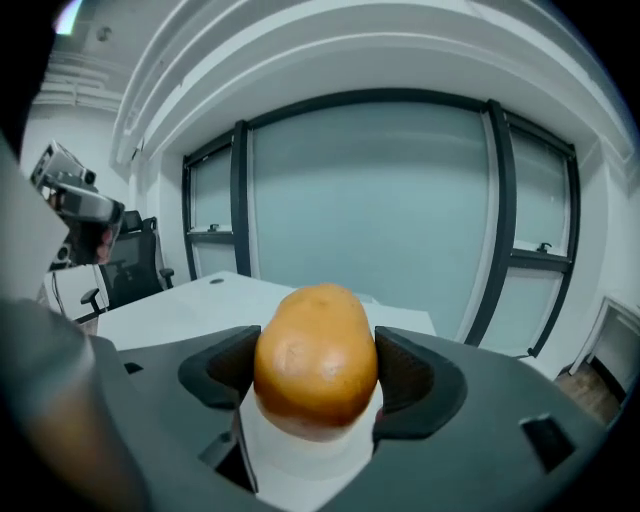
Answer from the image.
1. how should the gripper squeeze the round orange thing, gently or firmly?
gently
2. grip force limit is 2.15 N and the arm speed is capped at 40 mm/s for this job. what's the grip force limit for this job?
the grip force limit is 2.15 N.
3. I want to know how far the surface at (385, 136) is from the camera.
27.3 inches
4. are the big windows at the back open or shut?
the windows look shut.
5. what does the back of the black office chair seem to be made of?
mesh fabric
